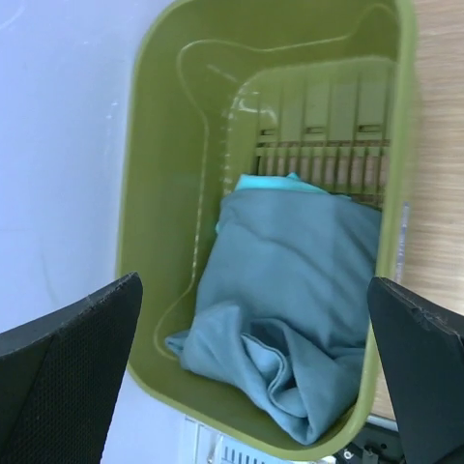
**Which side edge, left or right, would the olive-green tub near (155, 174) leave the frame through if it took the shortest horizontal path out?**
left

**Rotate the picture 90 degrees anticlockwise: which edge, bottom or top, is the olive-green tub near (155, 174) now closer to?**
bottom

